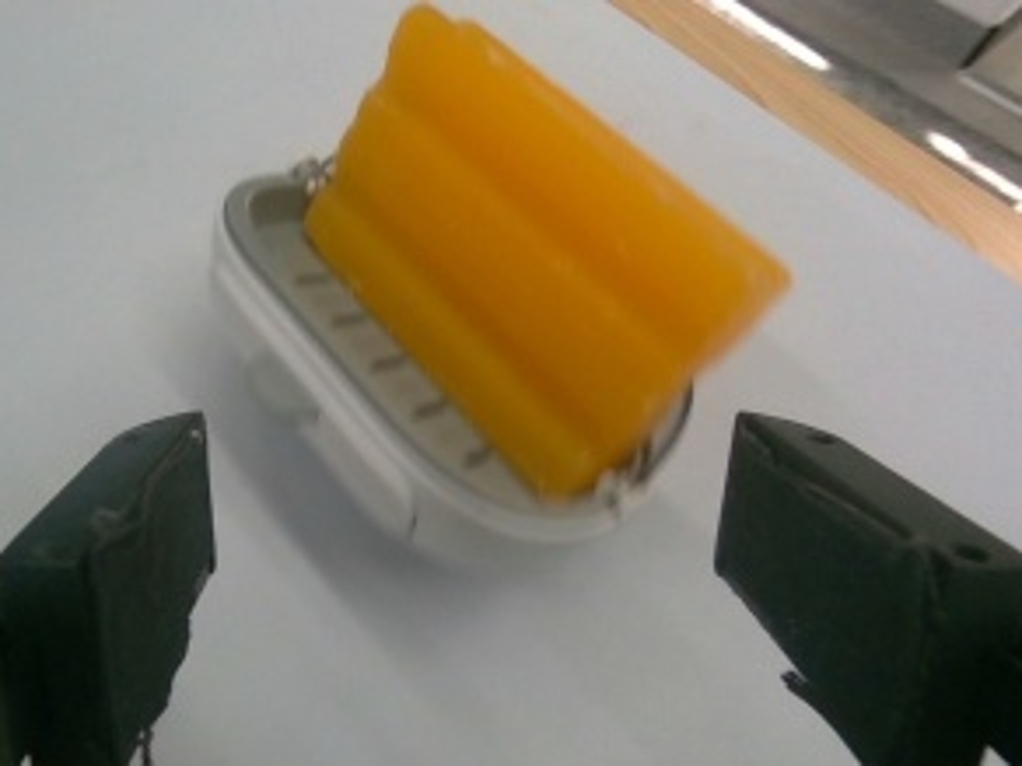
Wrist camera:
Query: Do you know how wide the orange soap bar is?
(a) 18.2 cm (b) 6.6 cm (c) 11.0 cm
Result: b
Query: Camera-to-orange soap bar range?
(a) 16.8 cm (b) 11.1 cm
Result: a
